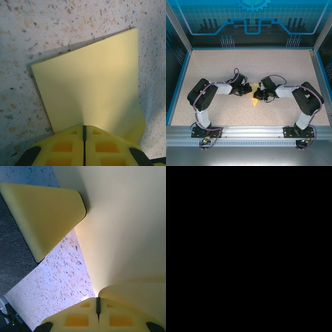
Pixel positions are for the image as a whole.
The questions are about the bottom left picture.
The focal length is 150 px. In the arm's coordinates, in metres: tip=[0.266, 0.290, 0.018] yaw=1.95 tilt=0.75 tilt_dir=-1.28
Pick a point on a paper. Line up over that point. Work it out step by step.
Paper: at (153, 214)
Where the gripper would land: (108, 298)
Error right in the picture ≈ 0.024 m
Error up in the picture ≈ 0.057 m
Picture right, in the arm's axes = (cos(yaw), sin(yaw)) = (cos(1.95), sin(1.95)) = (-0.370, 0.929)
Picture up, in the arm's axes = (-sin(yaw), cos(yaw)) = (-0.929, -0.370)
Move = error right × picture right + error up × picture up = 0.024 × (-0.370, 0.929) + 0.057 × (-0.929, -0.370) = (-0.062, 0.001) m
Target = tip + move = (0.266, 0.290) + (-0.062, 0.001) = (0.204, 0.291) m
Length of the move = √((-0.062)² + 0.001²) = 0.062 m
Already lined up (within 0.02 m)? 0.062 ≥ 0.02, so no
